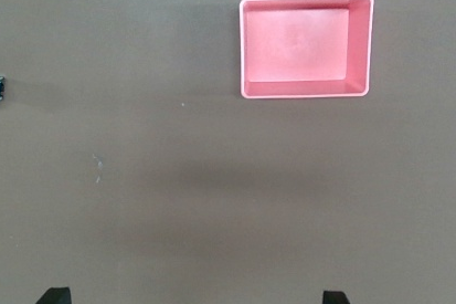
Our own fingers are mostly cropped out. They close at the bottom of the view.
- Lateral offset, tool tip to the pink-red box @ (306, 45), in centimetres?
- Right by 11.2 centimetres
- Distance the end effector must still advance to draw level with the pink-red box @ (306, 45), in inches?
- 15.4 inches
